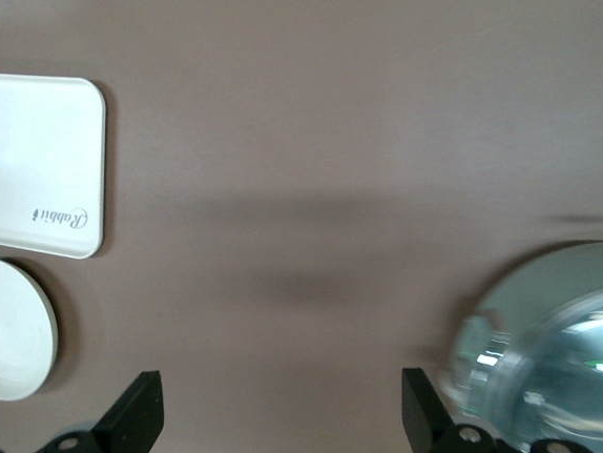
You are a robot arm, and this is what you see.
How far do you reckon pixel (380, 68) is from the tray at (28, 164)?
[1] 203.0 cm
[2] 75.5 cm
[3] 46.0 cm
[4] 123.8 cm
=> 3
What is the direct line distance between pixel (380, 342) and pixel (470, 179)?
[1] 46.2 cm
[2] 19.2 cm
[3] 29.8 cm
=> 2
What's the spatial distance between pixel (378, 374) and pixel (517, 158)?
[1] 26.3 cm
[2] 48.6 cm
=> 1
